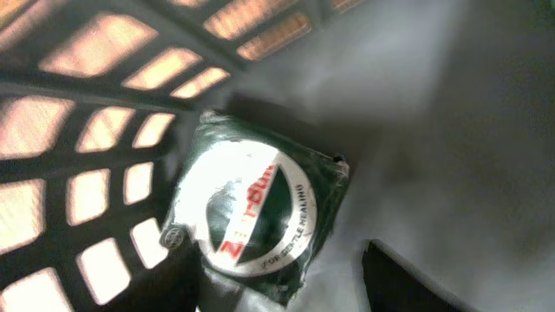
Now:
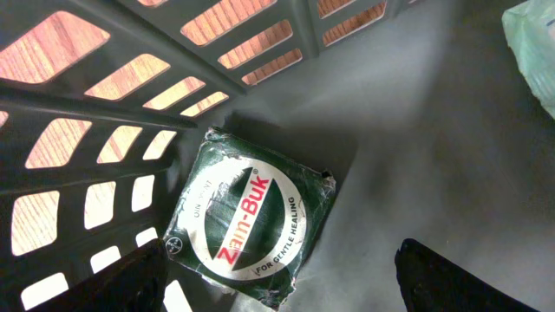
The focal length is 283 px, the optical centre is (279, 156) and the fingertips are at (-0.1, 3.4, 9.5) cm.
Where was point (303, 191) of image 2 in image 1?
[313, 178]
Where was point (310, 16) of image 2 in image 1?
out of view
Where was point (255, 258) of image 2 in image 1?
[261, 251]
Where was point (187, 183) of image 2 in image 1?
[183, 171]
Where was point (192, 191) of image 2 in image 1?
[189, 181]
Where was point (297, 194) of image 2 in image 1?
[306, 181]
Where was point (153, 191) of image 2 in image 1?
[152, 179]
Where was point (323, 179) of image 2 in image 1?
[335, 164]
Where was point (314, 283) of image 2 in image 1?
[326, 277]
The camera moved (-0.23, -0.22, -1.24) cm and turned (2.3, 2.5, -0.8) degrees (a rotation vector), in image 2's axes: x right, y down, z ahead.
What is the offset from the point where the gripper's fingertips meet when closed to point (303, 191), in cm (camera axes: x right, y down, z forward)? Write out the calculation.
Same point in image 1: (313, 178)
Lens distortion: small
With the camera's turn undone = (313, 178) rotated by (-2.3, -2.5, 0.8) degrees = (300, 190)
Disparity in x = 300 - 303 = -3 px, too small to triangulate
Depth by eye ~ 12.9 cm
Right of the camera = (x - centre x) * depth / focal length = (303 - 279) * 12.9 / 283 = 1.1 cm
Down from the camera = (y - centre y) * depth / focal length = (191 - 156) * 12.9 / 283 = 1.6 cm
From the fingertips = (right, down, depth) - fingertips = (1.1, 1.6, 12.9) - (-0.1, 3.4, 9.5) = (1.2, -1.8, 3.4) cm
If I closed now, would that point be between the fingertips? no
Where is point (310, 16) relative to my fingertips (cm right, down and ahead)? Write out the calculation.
Same point in image 1: out of view, so can't triangulate
Depth by eye ~ 9.5 cm
Right of the camera = (x - centre x) * depth / focal length = (310 - 279) * 9.5 / 283 = 1.0 cm
Down from the camera = (y - centre y) * depth / focal length = (16 - 156) * 9.5 / 283 = -4.7 cm
From the fingertips = (right, down, depth) - fingertips = (1.0, -4.7, 9.5) - (-0.1, 3.4, 9.5) = (1.1, -8.1, 0.0) cm
If I closed now, would that point be between the fingertips? no
